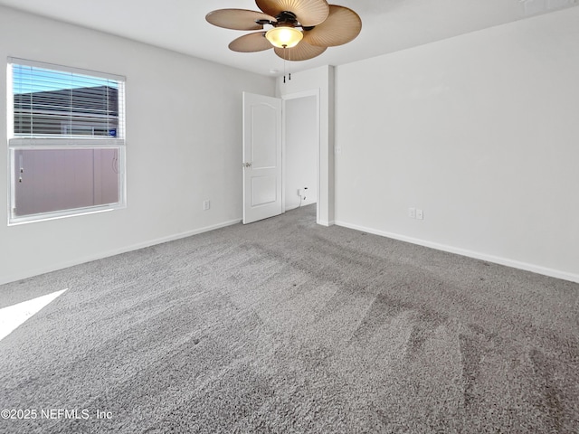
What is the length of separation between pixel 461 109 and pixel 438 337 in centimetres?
253

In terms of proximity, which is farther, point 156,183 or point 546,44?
point 156,183

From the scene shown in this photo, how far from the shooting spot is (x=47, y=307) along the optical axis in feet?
7.81

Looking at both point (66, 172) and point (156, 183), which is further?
point (156, 183)

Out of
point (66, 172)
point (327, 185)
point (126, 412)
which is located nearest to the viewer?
point (126, 412)

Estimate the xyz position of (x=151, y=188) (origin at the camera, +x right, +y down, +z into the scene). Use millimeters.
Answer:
(-1710, -353, 3812)

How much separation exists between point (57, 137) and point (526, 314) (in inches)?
171

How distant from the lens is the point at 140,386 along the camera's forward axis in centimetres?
159

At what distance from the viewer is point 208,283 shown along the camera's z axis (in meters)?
2.81

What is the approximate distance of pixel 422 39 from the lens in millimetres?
3365

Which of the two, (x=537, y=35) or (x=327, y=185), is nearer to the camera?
(x=537, y=35)

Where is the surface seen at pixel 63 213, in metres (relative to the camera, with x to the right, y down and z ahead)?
(-2.35, -0.03, 3.21)

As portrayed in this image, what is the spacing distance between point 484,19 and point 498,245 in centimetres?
221

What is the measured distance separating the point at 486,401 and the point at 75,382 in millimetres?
2074

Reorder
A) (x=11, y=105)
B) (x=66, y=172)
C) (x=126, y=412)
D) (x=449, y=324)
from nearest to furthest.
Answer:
(x=126, y=412) → (x=449, y=324) → (x=11, y=105) → (x=66, y=172)

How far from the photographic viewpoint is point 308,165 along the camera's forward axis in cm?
645

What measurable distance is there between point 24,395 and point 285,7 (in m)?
2.55

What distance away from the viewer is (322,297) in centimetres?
254

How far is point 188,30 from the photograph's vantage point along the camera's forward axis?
10.3 ft

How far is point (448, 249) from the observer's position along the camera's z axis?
11.9ft

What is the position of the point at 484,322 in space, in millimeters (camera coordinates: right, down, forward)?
(1377, 745, 2174)

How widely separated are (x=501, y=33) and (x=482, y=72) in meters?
0.35

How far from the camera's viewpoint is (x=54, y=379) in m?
1.64
